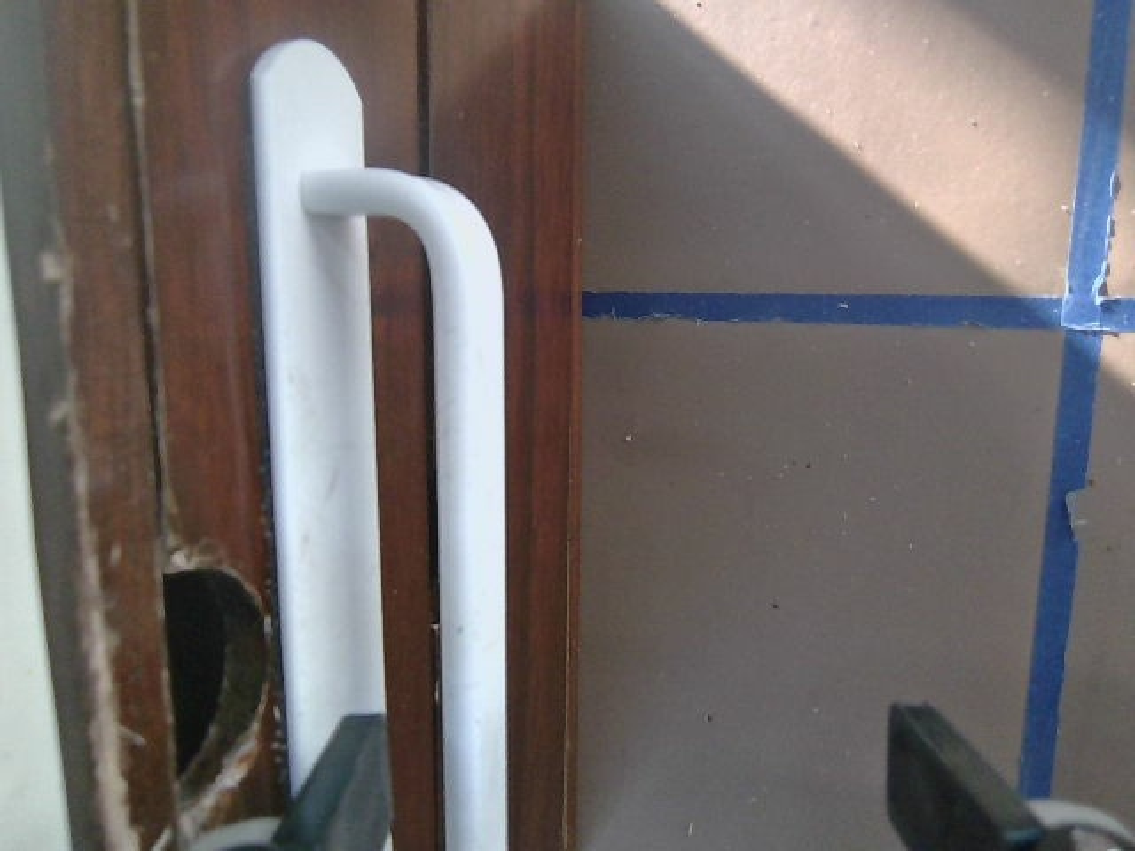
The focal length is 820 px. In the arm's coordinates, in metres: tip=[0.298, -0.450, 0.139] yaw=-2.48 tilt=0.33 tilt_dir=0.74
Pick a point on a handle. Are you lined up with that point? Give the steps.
Handle: at (316, 190)
Spot straight below the gripper: (734, 545)
Offset right in the picture ≈ -0.046 m
Offset up in the picture ≈ 0.102 m
Picture right, in the arm's axes = (cos(yaw), sin(yaw)) = (cos(-2.48), sin(-2.48)) = (-0.789, -0.614)
Picture up, in the arm's axes = (-sin(yaw), cos(yaw)) = (0.614, -0.789)
Move = offset right · picture right + offset up · picture up = -0.046 · (-0.789, -0.614) + 0.102 · (0.614, -0.789) = (0.099, -0.052) m
New position = tip + move = (0.298, -0.450) + (0.099, -0.052) = (0.397, -0.502) m
Length of the move = √(0.099² + (-0.052)²) = 0.112 m
Lined up (within 0.02 m)? 0.112 ≥ 0.02, so no
